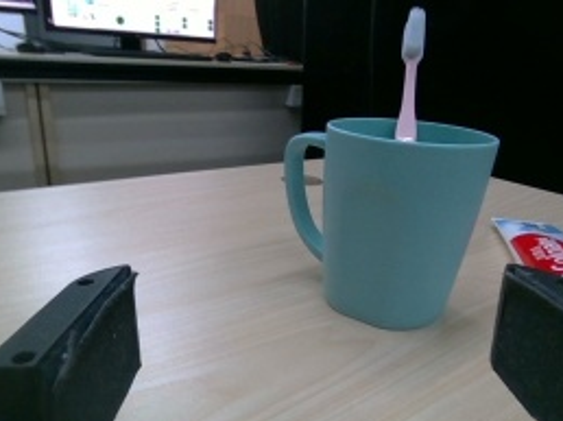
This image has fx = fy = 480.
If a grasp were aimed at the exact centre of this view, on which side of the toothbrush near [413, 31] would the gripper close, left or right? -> left
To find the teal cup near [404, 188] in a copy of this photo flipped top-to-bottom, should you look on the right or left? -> right
